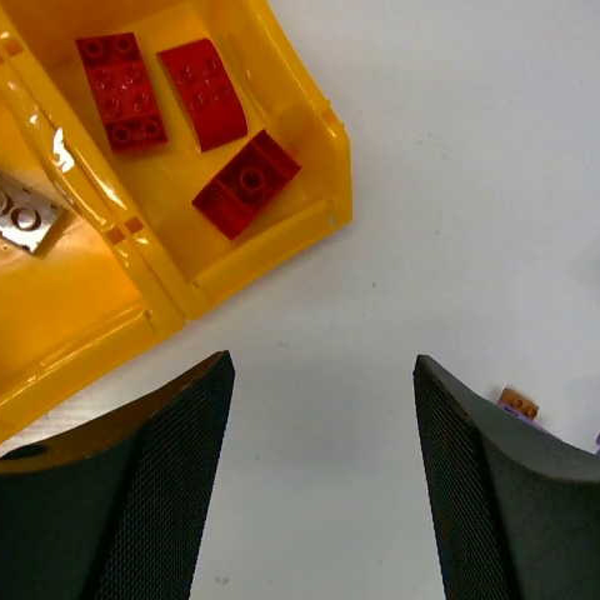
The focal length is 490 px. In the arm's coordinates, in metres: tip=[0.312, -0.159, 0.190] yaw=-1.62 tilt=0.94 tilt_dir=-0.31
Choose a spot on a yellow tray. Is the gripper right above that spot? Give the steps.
Yellow tray: at (35, 325)
Where the gripper would land: (241, 333)
Offset right in the picture ≈ -0.117 m
Offset up in the picture ≈ 0.004 m
Picture right, in the arm's axes = (cos(yaw), sin(yaw)) = (cos(-1.62), sin(-1.62)) = (-0.049, -0.999)
Picture up, in the arm's axes = (-sin(yaw), cos(yaw)) = (0.999, -0.049)
Move = offset right · picture right + offset up · picture up = -0.117 · (-0.049, -0.999) + 0.004 · (0.999, -0.049) = (0.010, 0.117) m
Target = tip + move = (0.312, -0.159) + (0.010, 0.117) = (0.322, -0.042) m
Distance to move = √(0.010² + 0.117²) = 0.117 m
Lined up (within 0.02 m)? 0.117 ≥ 0.02, so no
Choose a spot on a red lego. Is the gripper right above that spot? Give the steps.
Red lego: at (199, 78)
Where the gripper would land: (241, 333)
Offset right in the picture ≈ -0.031 m
Offset up in the picture ≈ 0.151 m
Picture right, in the arm's axes = (cos(yaw), sin(yaw)) = (cos(-1.62), sin(-1.62)) = (-0.049, -0.999)
Picture up, in the arm's axes = (-sin(yaw), cos(yaw)) = (0.999, -0.049)
Move = offset right · picture right + offset up · picture up = -0.031 · (-0.049, -0.999) + 0.151 · (0.999, -0.049) = (0.152, 0.024) m
Target = tip + move = (0.312, -0.159) + (0.152, 0.024) = (0.464, -0.135) m
Distance to move = √(0.152² + 0.024²) = 0.154 m
Lined up (within 0.02 m)? 0.154 ≥ 0.02, so no
